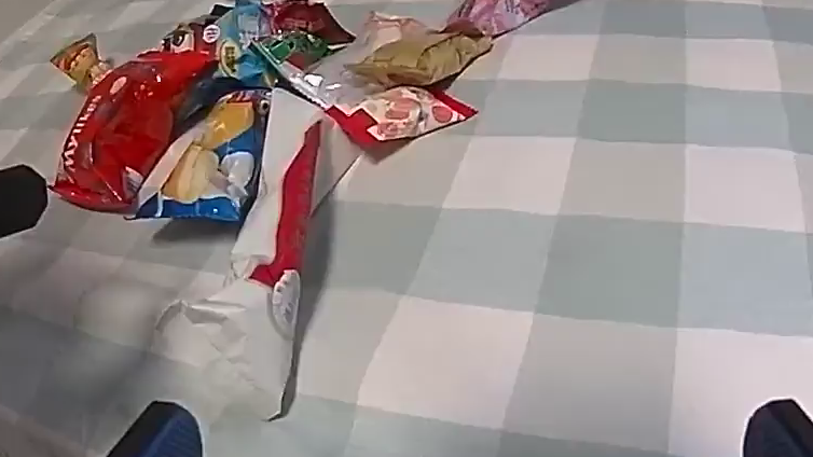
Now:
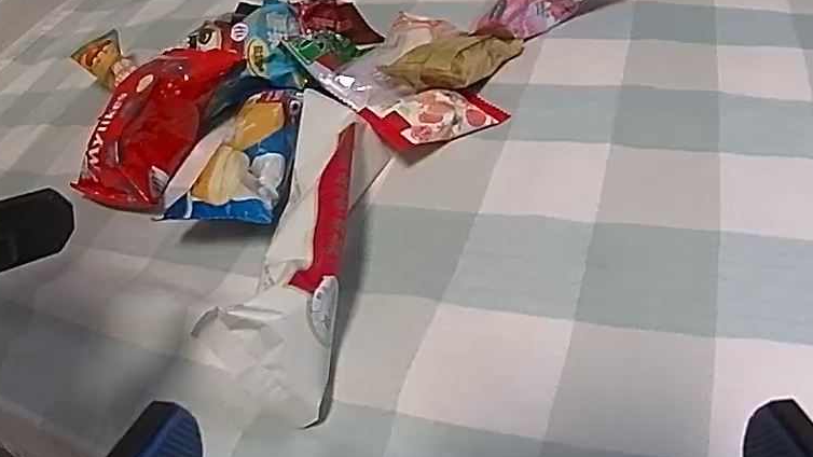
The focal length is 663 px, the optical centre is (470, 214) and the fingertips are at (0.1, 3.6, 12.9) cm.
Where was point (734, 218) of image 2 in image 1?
[699, 209]
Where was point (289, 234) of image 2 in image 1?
[254, 230]
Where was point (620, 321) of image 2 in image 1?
[581, 312]
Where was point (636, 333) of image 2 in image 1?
[598, 324]
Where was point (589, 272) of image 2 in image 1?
[551, 264]
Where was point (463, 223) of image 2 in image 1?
[428, 218]
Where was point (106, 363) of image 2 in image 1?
[81, 360]
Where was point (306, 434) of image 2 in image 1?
[273, 427]
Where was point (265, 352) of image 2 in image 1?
[229, 346]
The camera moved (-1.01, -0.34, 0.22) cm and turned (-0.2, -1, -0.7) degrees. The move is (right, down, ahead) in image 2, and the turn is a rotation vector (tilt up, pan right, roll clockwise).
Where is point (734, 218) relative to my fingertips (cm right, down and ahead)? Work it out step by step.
In image 1: (699, 209)
Lens distortion: too large to triangulate
Estimated depth ≈ 26.6 cm
Right of the camera ≈ 11.2 cm
Down from the camera ≈ 0.2 cm
From the fingertips = (right, down, depth) - fingertips = (11.2, 0.2, 26.6) - (0.1, 3.6, 12.9) = (11.1, -3.4, 13.7) cm
Between the fingers? no
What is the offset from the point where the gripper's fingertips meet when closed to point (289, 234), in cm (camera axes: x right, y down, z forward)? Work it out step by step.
In image 1: (254, 230)
Lens distortion: too large to triangulate
Estimated depth ≈ 26.0 cm
Right of the camera ≈ -7.3 cm
Down from the camera ≈ 0.8 cm
From the fingertips = (right, down, depth) - fingertips = (-7.3, 0.8, 26.0) - (0.1, 3.6, 12.9) = (-7.4, -2.8, 13.1) cm
Between the fingers? no
